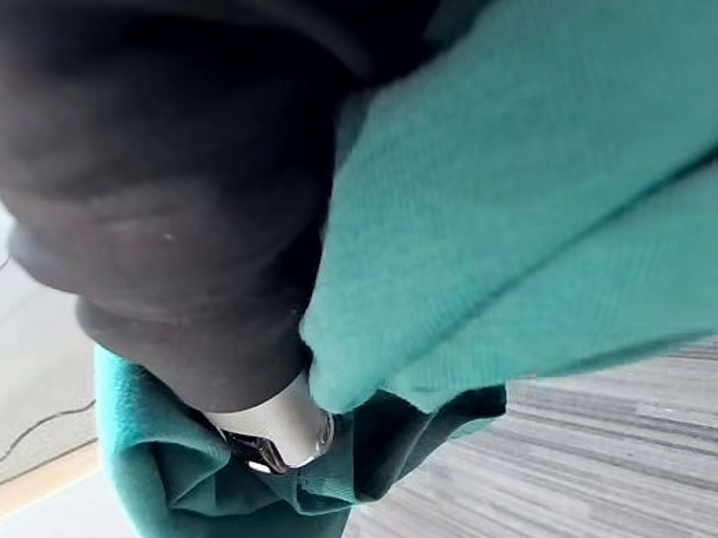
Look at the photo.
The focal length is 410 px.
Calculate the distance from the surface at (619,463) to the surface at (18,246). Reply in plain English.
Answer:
The 3D distance between the surface at (619,463) and the surface at (18,246) comes to 795 mm.
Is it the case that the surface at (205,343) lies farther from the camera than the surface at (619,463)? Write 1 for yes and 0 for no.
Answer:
0
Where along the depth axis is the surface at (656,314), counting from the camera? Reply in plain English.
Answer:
Looking through the camera, the surface at (656,314) is about 59 mm away.
